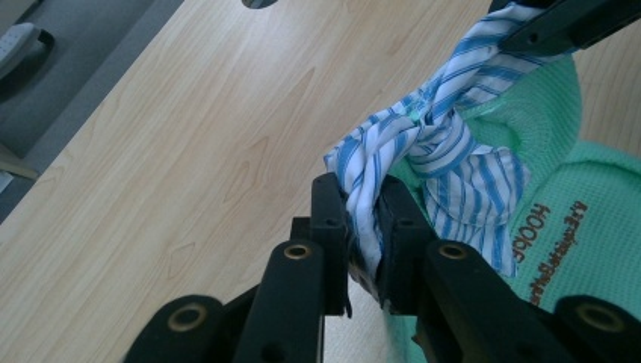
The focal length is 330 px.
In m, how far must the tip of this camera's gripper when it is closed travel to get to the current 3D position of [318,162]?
0.13

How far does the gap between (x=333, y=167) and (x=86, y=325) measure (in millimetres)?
257

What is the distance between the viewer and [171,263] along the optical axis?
0.24m

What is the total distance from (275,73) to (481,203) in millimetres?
215

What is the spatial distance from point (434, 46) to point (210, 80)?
19.4 cm

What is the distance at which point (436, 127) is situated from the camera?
0.315 ft

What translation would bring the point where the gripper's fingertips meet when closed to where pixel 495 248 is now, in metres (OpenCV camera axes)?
(0.059, 0.019, 0.015)

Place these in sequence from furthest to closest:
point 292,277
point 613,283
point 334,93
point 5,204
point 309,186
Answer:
point 5,204 → point 334,93 → point 309,186 → point 613,283 → point 292,277

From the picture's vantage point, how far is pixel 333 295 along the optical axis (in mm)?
77

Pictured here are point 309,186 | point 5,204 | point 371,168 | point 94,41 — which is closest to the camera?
point 371,168

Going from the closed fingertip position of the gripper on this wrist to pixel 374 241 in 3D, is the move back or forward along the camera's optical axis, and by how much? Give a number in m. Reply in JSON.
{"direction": "back", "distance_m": 0.028}

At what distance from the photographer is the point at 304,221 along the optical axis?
91mm

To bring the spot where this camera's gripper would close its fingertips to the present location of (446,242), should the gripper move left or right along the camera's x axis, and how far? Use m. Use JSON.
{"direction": "right", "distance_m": 0.018}

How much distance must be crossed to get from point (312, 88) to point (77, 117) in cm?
116.2

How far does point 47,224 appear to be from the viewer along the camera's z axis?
28.7cm

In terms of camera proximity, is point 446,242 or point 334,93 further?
point 334,93

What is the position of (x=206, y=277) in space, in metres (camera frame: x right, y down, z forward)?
(-0.082, 0.068, 0.234)

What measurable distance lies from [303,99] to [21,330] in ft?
0.94

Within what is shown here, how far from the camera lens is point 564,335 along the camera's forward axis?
54 mm

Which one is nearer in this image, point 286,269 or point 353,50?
point 286,269

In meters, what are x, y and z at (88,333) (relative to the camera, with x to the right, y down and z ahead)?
(-0.172, 0.113, 0.241)

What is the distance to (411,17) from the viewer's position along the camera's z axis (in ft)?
0.88

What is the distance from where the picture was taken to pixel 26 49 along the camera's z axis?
122.4 centimetres

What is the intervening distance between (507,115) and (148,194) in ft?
0.86

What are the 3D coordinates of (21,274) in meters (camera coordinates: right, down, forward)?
(-0.252, 0.078, 0.275)

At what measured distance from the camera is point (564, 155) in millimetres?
155
